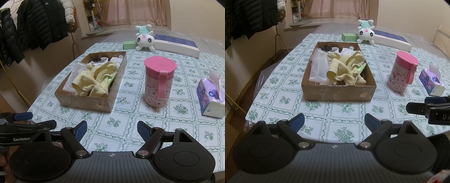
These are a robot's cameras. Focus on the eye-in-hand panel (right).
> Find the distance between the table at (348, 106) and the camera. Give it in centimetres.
31.3 cm
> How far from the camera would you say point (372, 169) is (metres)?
0.037 m
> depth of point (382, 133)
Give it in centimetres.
6.8 cm
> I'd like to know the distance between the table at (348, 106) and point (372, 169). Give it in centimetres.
27.8 cm
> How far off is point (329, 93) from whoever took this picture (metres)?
0.299 m
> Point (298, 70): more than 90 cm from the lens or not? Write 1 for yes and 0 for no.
0
